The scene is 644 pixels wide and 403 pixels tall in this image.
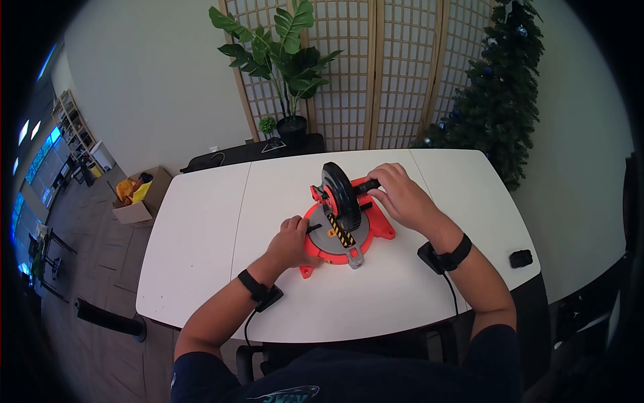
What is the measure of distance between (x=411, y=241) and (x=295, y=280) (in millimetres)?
314

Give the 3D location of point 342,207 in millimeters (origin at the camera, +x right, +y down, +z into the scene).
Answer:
(29, 4, 370)

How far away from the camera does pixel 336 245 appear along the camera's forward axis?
1.553 ft

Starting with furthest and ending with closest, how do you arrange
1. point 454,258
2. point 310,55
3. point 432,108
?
point 432,108, point 310,55, point 454,258

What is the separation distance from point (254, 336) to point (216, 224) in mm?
567

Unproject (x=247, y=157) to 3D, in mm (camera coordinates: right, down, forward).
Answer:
(-491, -296, 1186)

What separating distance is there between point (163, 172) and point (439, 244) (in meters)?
1.904

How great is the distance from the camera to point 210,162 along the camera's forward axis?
3.980 feet

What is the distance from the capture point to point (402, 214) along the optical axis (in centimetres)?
31.6

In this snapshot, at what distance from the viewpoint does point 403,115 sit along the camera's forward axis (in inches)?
48.71

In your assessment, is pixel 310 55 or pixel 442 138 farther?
pixel 442 138

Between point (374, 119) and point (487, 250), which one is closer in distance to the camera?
point (487, 250)

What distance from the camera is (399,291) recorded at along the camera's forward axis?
0.445 meters

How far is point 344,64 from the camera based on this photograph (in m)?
0.961

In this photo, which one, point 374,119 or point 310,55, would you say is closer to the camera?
point 310,55

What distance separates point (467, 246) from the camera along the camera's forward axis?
28.3 centimetres

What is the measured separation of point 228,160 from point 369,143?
0.976 m

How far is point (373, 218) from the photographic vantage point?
510mm

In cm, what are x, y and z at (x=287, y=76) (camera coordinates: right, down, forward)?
(-18.5, -61.7, 84.2)

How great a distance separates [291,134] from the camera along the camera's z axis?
46.13 inches

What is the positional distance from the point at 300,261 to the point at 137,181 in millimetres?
2061

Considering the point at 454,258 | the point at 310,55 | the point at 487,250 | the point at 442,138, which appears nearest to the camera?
the point at 454,258

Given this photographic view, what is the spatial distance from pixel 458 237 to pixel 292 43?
3.147 feet
